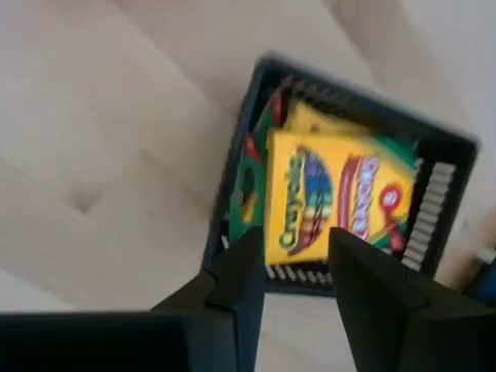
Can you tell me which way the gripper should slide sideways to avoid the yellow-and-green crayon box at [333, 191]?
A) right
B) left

B)

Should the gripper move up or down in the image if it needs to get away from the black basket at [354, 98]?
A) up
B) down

B)

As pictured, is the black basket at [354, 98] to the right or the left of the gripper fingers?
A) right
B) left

A)

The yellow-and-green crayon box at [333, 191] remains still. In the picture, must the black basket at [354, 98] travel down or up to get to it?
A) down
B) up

A)

